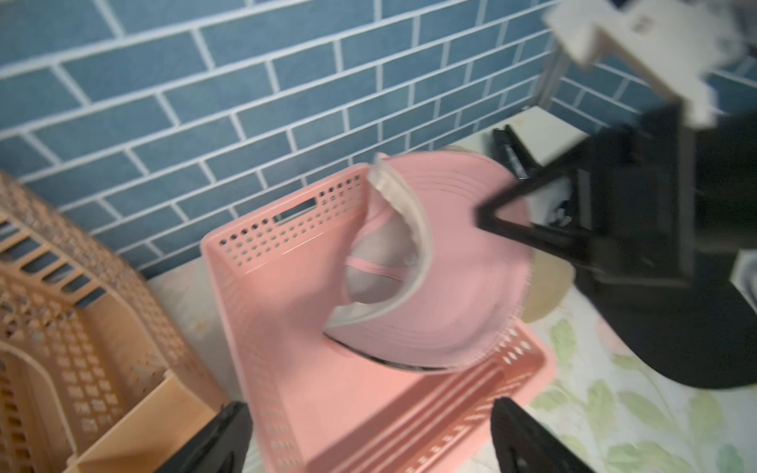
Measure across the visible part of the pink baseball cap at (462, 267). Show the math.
True span ~ 15.5 cm
Edge pixels: (355, 237), (527, 286)
Span in the image = sqrt((527 - 355)**2 + (286 - 237)**2) = 179 px
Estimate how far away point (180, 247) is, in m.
0.419
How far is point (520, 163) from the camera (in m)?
0.470
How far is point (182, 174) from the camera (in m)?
0.350
